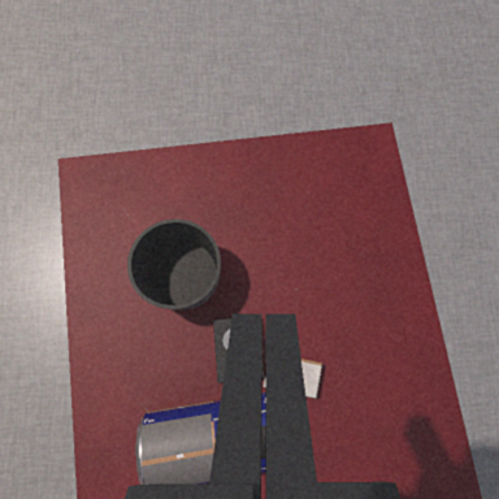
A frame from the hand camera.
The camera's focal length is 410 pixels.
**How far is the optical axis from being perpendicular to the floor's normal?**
77 deg

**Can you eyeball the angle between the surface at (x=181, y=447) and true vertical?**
81 deg

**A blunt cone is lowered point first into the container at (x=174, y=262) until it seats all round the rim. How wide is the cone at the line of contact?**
76 millimeters

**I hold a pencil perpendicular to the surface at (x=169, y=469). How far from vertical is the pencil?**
19 deg

